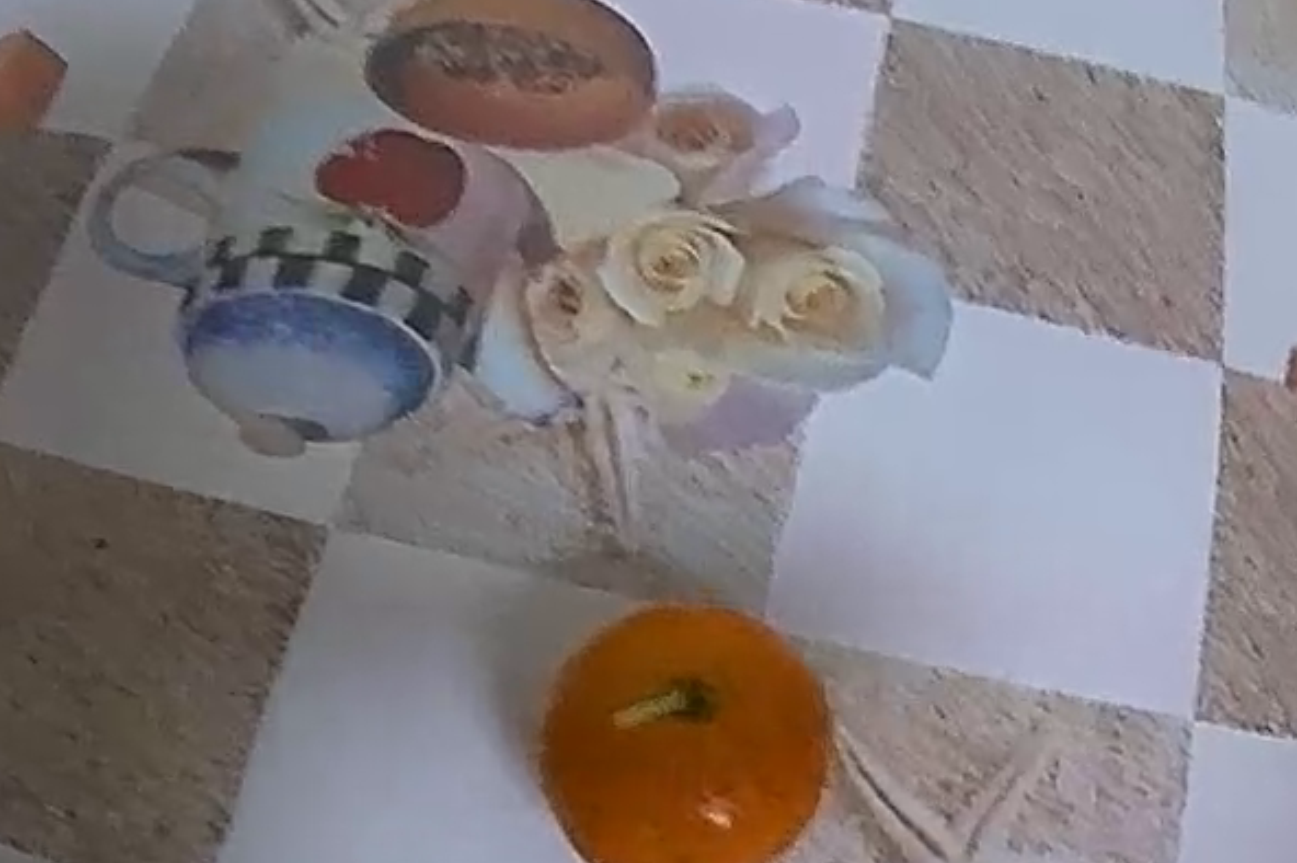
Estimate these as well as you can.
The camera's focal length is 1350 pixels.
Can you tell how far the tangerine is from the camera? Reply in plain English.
Roughly 15.7 centimeters.
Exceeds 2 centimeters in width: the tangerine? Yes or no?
Yes.
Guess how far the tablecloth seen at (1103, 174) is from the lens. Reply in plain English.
Looks like 22.8 centimeters.
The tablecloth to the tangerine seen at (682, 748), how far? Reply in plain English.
Somewhere around 13.5 centimeters.
